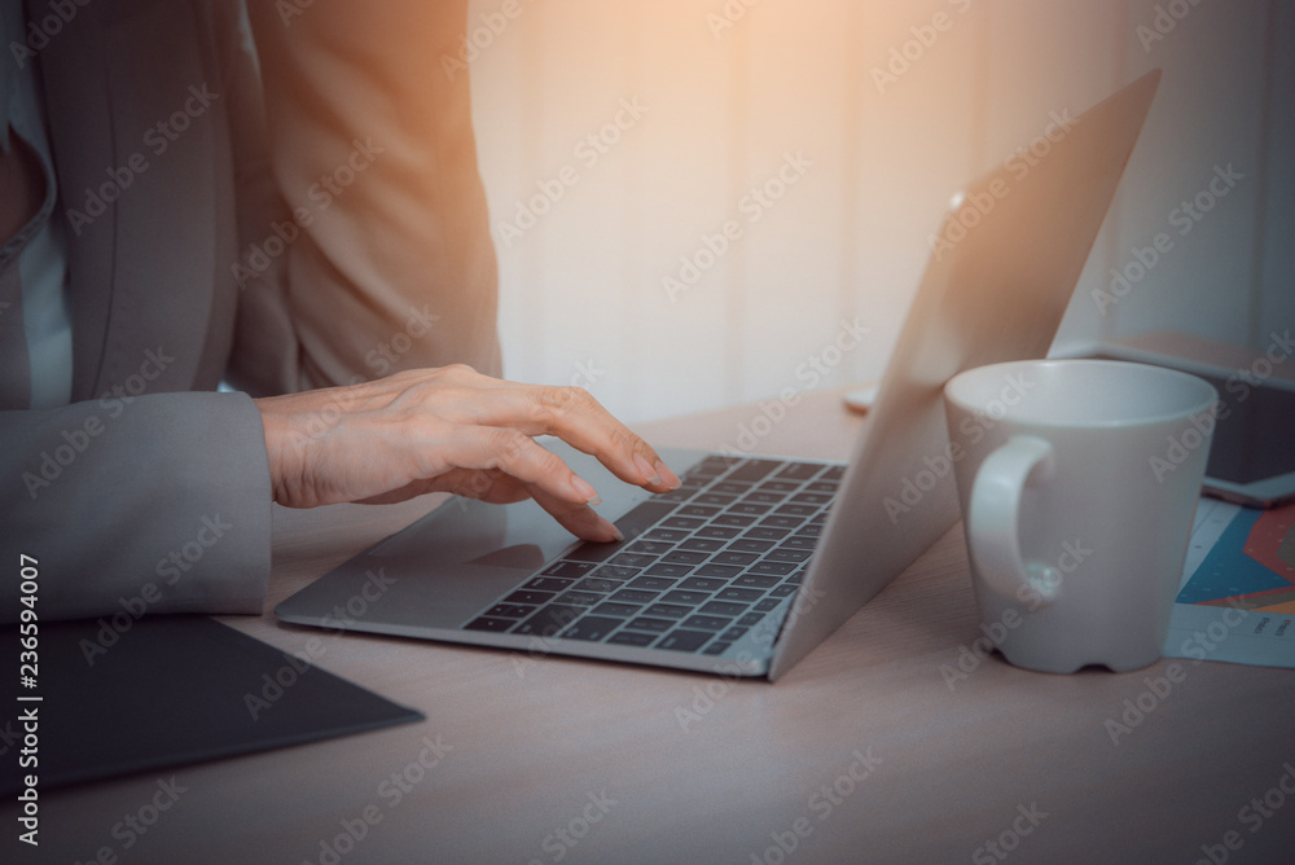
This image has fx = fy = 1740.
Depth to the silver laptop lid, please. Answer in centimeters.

60.6

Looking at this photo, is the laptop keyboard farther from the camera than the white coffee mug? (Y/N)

Y

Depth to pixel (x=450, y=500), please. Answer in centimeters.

79.2

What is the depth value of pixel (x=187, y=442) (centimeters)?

67.1

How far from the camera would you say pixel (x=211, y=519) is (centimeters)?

66.7

